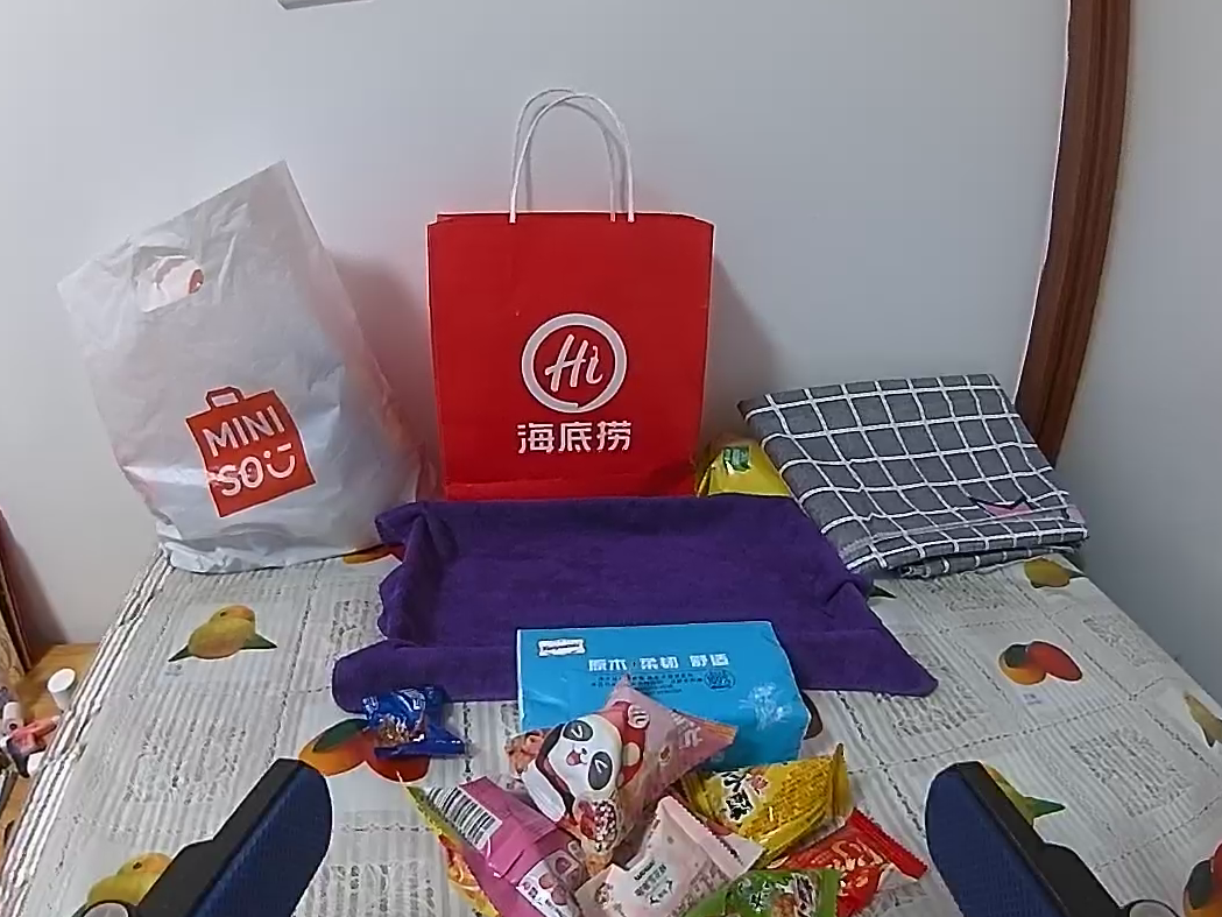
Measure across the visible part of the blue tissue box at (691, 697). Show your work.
Physical size ≈ 15.1 cm
Edge pixels: (520, 703), (800, 694)
Size in the image = √((800 - 520)² + (703 - 694)²) = 280 px
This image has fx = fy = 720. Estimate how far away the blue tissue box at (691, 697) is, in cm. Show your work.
Distance from the camera = focal length × physical size / size in the image = 720 × 15.1 / 280 = 38.8 cm
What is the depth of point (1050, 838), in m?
0.345
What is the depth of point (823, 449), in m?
0.672
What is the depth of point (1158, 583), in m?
0.642
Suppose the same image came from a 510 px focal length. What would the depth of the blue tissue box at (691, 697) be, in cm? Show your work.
Distance from the camera = focal length × physical size / size in the image = 510 × 15.1 / 280 = 27.5 cm
